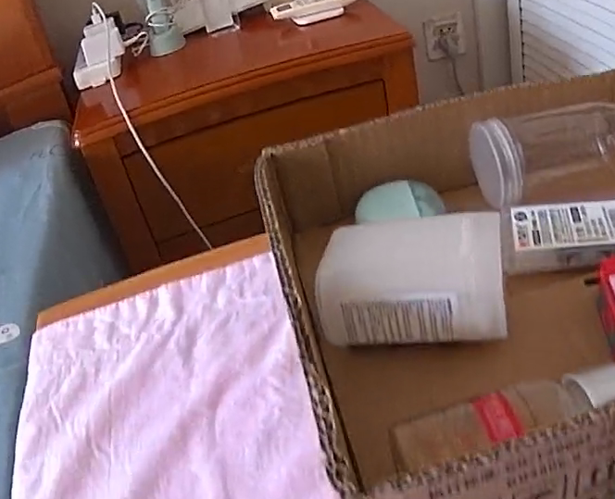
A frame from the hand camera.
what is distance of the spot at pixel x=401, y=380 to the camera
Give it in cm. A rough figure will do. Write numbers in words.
Thirty centimetres
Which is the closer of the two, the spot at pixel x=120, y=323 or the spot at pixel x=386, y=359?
The spot at pixel x=386, y=359
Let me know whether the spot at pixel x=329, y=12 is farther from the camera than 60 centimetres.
Yes
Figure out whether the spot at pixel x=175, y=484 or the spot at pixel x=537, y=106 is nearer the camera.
The spot at pixel x=175, y=484
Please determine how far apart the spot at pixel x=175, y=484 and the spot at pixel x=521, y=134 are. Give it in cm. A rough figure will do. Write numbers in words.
Twenty-seven centimetres
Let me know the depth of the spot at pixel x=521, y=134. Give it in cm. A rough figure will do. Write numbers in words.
Thirty-eight centimetres
